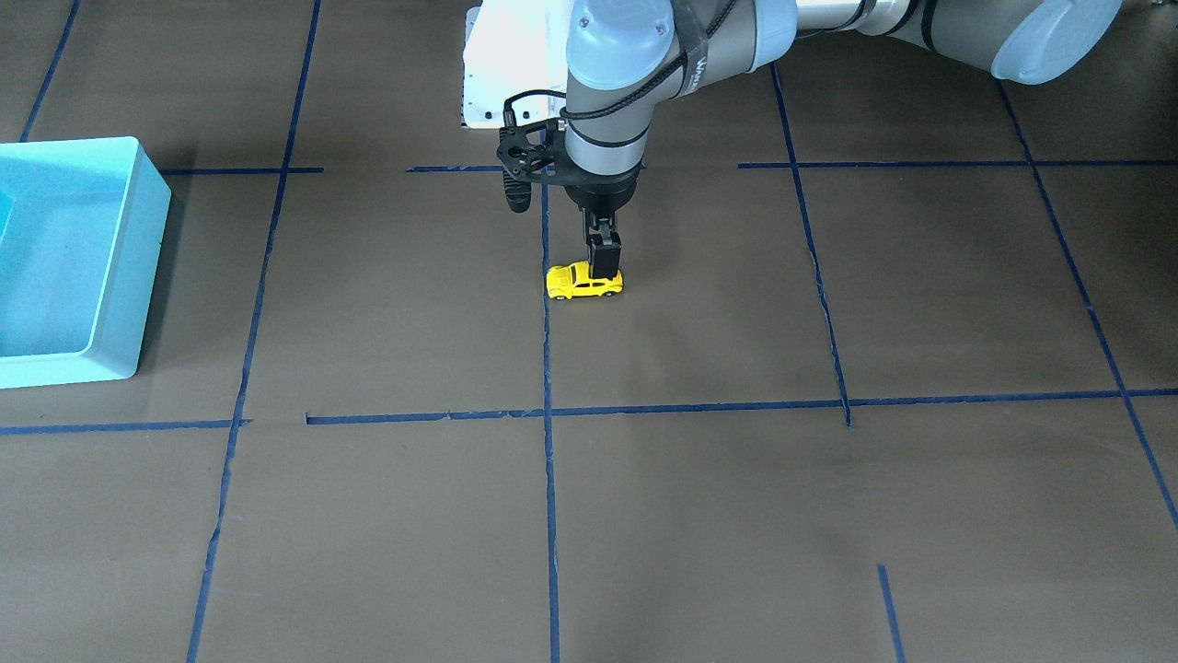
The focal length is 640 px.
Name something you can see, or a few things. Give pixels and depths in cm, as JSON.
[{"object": "turquoise plastic storage bin", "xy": [83, 221], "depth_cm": 91.8}]
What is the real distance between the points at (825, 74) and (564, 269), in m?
0.615
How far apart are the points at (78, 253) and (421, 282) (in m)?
0.478
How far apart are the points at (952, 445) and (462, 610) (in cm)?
66.1
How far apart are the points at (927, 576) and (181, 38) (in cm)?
138.7
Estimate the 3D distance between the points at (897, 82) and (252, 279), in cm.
109.7
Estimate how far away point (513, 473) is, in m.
0.804
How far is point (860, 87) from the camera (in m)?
1.095
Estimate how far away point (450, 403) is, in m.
0.834
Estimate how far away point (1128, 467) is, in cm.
84.2
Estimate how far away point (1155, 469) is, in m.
0.842
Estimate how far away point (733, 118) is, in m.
1.060
